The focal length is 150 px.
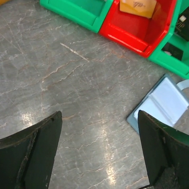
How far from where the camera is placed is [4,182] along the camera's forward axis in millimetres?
66

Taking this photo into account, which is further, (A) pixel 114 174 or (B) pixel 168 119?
(B) pixel 168 119

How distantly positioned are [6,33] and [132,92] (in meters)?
0.281

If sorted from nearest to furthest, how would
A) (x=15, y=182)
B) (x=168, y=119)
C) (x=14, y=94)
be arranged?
1. (x=15, y=182)
2. (x=14, y=94)
3. (x=168, y=119)

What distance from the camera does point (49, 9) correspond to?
299mm

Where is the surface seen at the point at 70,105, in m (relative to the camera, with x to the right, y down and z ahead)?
(-0.048, 0.022, 0.312)

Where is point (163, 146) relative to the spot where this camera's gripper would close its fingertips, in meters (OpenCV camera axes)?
(0.035, 0.010, -0.063)

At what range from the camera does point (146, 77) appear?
362mm

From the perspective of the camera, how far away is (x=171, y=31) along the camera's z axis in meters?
0.295

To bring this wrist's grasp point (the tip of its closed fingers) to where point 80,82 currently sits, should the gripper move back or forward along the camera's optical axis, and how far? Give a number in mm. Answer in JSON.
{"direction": "forward", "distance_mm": 172}

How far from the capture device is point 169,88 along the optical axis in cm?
36.5

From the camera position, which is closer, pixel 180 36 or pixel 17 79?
pixel 17 79

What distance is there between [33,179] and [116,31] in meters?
0.290

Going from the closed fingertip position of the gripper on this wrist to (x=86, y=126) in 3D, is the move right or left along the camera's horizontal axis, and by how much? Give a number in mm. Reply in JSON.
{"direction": "left", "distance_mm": 22}

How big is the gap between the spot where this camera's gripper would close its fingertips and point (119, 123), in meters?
0.196

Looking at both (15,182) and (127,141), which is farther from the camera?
(127,141)

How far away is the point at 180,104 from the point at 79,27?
0.980 ft

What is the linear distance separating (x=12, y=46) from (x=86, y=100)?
0.175 meters

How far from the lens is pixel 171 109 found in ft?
1.184

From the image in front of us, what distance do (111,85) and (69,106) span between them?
101 mm

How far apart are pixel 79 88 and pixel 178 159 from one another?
0.263 m

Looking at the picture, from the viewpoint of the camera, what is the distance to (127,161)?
33.0cm

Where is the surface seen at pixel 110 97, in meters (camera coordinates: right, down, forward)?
(0.036, 0.006, 0.335)

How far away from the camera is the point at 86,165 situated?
1.011 feet

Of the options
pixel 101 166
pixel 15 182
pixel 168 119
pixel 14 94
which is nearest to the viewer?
pixel 15 182

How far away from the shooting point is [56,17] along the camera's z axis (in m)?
0.322

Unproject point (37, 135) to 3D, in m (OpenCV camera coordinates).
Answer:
(-0.034, 0.024, 0.092)
